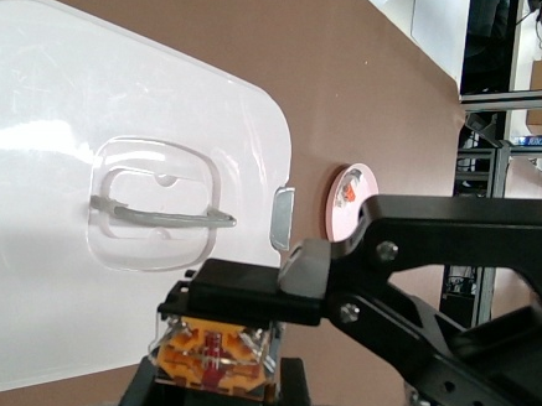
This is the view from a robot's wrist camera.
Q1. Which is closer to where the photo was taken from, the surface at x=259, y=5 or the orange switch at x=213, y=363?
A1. The orange switch at x=213, y=363.

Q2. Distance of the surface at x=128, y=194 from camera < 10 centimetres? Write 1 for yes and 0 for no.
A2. 0

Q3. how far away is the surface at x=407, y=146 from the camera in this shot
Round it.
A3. 112 centimetres.

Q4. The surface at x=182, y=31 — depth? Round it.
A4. 56 centimetres.

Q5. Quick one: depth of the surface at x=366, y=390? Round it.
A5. 104 centimetres.

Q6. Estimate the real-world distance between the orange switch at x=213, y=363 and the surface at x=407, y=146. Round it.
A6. 106 centimetres.

